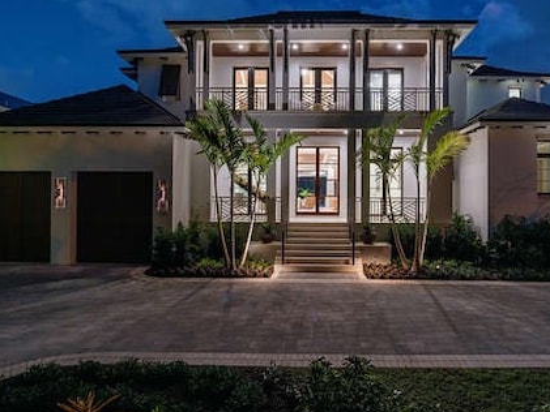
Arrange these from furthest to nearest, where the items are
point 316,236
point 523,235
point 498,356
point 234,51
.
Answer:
point 234,51 → point 316,236 → point 523,235 → point 498,356

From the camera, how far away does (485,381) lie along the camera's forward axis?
15.5 feet

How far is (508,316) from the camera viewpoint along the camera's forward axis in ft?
24.8

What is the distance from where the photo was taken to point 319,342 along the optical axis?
6.34 m

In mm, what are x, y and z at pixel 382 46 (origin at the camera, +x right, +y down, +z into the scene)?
(3963, -5923, 15399)

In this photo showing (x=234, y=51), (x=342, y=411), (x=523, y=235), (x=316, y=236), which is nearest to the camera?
(x=342, y=411)

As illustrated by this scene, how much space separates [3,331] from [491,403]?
278 inches

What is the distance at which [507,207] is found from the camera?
41.6ft

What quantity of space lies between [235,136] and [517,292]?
799 centimetres

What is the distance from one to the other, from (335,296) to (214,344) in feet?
12.2

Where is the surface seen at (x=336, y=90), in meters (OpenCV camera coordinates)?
(2.28, -4.27, 15.55)

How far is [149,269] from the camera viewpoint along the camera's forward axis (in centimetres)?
1237

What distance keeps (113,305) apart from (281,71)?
10.6 m

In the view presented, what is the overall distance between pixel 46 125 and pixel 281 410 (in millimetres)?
12325

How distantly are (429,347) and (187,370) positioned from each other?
11.0ft

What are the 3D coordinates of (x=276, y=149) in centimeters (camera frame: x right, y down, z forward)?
(6, -160, 1201)

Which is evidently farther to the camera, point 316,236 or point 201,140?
point 316,236

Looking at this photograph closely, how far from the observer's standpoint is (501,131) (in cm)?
1260

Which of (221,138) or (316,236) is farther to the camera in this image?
(316,236)

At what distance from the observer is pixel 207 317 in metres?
7.88

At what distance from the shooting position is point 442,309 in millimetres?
8111

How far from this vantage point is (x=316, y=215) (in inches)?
662
